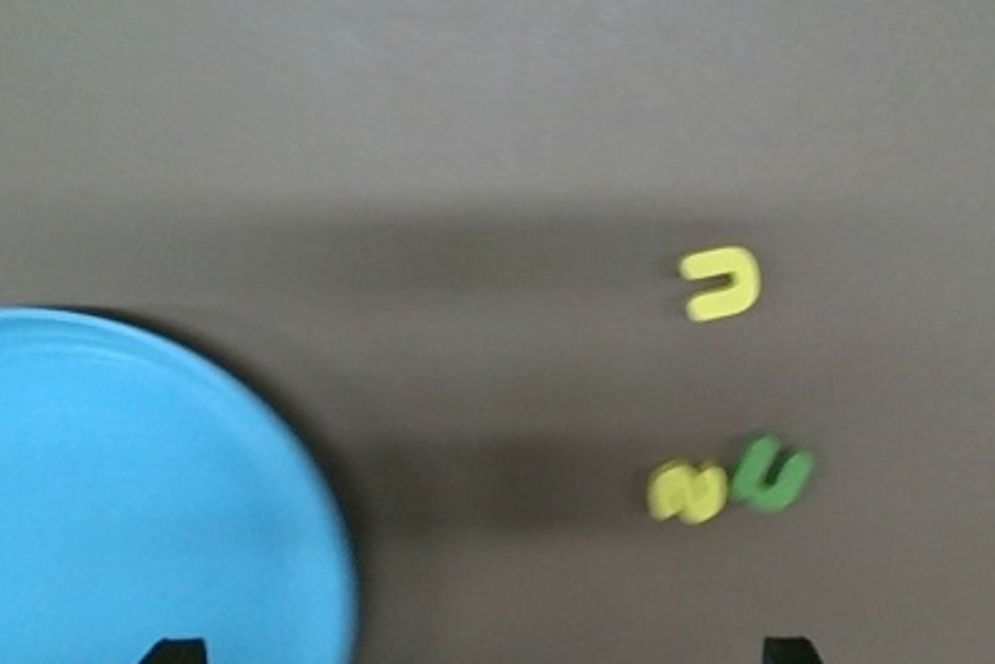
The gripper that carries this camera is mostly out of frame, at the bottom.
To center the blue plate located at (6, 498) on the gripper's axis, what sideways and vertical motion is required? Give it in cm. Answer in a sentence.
The in-plane displacement from the gripper axis to the blue plate located at (6, 498) amounts to 17.9 centimetres to the left and 2.3 centimetres down.
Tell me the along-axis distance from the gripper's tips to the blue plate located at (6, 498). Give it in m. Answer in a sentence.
The axial distance from the jaws to the blue plate located at (6, 498) is 0.168 metres.
